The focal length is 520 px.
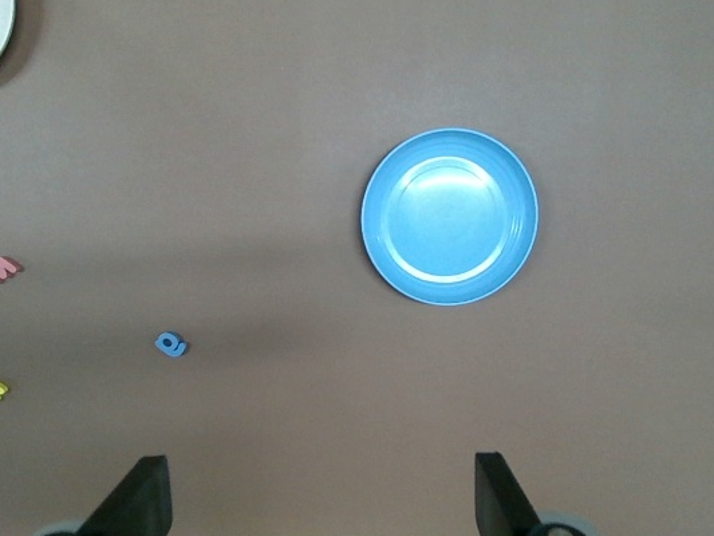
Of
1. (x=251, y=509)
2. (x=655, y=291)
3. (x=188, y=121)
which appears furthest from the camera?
(x=251, y=509)

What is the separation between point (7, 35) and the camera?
54.8cm

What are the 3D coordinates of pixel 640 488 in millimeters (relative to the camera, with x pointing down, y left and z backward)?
(284, -366, -658)

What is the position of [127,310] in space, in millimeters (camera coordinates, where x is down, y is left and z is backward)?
(50, 271, -612)

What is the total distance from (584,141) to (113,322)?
58.7 centimetres

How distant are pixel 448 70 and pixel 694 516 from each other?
0.648 m

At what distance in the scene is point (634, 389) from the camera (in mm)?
636

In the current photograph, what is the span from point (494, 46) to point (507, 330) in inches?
12.76

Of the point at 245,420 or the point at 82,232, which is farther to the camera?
the point at 245,420

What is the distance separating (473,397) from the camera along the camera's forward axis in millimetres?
635

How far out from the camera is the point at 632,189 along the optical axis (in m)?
0.595

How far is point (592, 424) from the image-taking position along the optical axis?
0.643 m

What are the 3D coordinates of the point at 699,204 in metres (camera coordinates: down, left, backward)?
(-0.074, -0.400, -0.599)

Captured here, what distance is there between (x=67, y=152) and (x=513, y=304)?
1.779 feet

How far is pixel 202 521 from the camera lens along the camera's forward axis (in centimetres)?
66.0

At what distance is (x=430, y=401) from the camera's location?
25.02 inches

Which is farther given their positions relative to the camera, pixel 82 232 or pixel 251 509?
pixel 251 509

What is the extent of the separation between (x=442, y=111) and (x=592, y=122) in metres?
0.171

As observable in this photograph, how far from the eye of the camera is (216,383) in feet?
2.063

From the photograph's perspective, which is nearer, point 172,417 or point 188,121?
point 188,121

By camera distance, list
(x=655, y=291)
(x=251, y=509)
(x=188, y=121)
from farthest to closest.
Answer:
(x=251, y=509) → (x=655, y=291) → (x=188, y=121)

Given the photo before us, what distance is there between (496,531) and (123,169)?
57.5cm

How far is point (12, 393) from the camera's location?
62.8 centimetres
